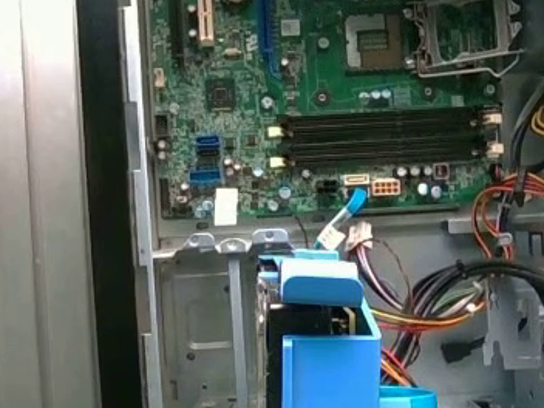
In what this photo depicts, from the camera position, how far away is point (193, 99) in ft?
1.427

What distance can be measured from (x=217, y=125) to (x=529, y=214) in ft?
0.715

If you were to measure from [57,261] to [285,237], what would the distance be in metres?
0.231

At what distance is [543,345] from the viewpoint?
385mm

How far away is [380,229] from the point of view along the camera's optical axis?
0.443m

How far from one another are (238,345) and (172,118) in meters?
0.198

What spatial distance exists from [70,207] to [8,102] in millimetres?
91

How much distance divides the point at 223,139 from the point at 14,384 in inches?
9.44

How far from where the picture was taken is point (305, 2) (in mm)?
438

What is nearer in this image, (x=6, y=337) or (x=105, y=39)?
(x=105, y=39)

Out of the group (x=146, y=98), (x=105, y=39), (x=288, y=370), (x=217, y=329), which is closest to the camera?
(x=288, y=370)

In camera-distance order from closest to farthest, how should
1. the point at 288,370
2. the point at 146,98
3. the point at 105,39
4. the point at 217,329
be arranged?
the point at 288,370
the point at 105,39
the point at 146,98
the point at 217,329

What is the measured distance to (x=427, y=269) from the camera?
0.444 metres

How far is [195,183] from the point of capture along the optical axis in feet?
1.415

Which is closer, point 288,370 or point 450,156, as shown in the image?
point 288,370

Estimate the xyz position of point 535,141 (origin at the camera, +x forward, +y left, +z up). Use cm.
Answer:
(43.9, -18.8, 4.4)

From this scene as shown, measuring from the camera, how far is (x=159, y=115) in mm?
433

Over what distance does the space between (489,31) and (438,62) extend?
40 millimetres

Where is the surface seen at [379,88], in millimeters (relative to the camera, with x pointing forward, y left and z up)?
(435, -75, 80)

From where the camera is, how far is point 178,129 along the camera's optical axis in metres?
0.434

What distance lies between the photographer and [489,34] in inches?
16.79

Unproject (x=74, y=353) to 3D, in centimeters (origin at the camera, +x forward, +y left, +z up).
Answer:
(44.8, 14.7, -11.1)

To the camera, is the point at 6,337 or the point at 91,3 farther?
the point at 6,337
